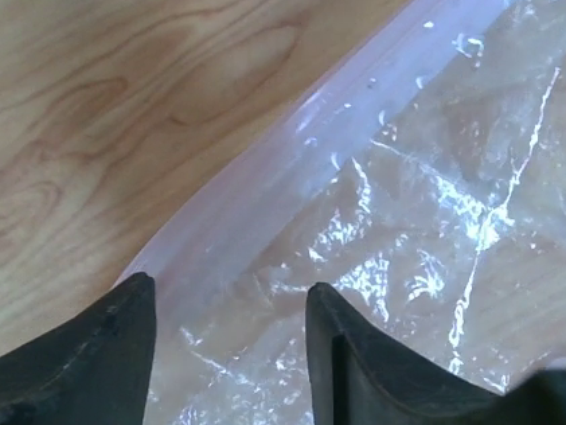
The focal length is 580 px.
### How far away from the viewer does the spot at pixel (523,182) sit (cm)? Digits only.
18.6

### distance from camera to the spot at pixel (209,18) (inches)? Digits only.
6.4

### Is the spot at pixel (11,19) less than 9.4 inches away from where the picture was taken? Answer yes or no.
Yes.

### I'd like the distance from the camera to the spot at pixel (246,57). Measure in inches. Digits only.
6.6

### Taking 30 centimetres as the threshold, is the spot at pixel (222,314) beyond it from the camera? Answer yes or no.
No.

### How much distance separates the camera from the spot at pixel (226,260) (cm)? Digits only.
17.9

